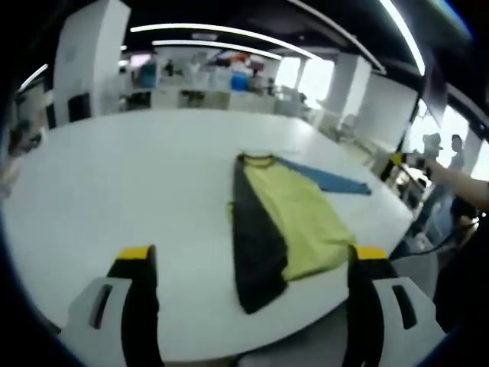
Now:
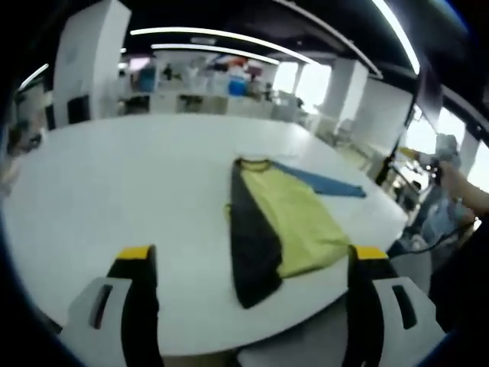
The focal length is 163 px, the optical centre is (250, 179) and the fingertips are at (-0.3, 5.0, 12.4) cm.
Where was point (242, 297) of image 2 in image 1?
[245, 301]
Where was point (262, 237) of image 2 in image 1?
[267, 237]
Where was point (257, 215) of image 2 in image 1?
[261, 213]
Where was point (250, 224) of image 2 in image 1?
[254, 223]
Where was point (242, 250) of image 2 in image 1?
[245, 252]
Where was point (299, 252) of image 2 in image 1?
[303, 253]
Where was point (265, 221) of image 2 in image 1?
[269, 220]
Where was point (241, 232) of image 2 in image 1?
[244, 231]
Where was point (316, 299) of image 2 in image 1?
[321, 302]
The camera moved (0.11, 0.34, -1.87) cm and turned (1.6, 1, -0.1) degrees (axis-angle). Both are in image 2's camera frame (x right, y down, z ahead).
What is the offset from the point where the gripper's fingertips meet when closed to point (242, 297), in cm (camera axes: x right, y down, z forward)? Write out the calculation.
Same point in image 1: (245, 301)
Lens distortion: too large to triangulate
Estimated depth ≈ 21.5 cm
Right of the camera ≈ -1.2 cm
Down from the camera ≈ 19.2 cm
Offset = (right, down, depth) - fingertips = (-1.2, 19.2, 21.5) - (-0.3, 5.0, 12.4) = (-0.9, 14.2, 9.1) cm
Between the fingers? no
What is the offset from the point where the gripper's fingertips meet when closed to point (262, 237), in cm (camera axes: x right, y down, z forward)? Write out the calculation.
Same point in image 1: (267, 237)
Lens distortion: small
With the camera's turn undone = (267, 237) rotated by (-1.6, -1, 0.1) degrees = (264, 242)
Shift in y = 242 - 237 = 5 px, too small to triangulate
Estimated depth ≈ 32.7 cm
Right of the camera ≈ 2.5 cm
Down from the camera ≈ 12.2 cm
Offset = (right, down, depth) - fingertips = (2.5, 12.2, 32.7) - (-0.3, 5.0, 12.4) = (2.8, 7.2, 20.3) cm
Between the fingers? no
